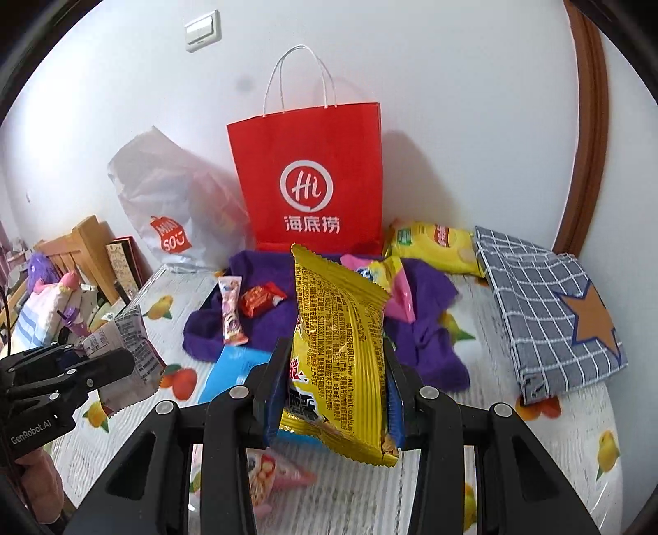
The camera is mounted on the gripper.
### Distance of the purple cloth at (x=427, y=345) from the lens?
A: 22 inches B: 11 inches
B

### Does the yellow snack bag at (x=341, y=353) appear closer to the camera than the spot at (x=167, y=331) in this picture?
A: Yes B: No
A

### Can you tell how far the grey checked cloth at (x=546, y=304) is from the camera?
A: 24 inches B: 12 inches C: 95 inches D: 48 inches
B

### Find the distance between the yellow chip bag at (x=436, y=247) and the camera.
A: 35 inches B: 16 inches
B

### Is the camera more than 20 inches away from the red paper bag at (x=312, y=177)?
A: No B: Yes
A

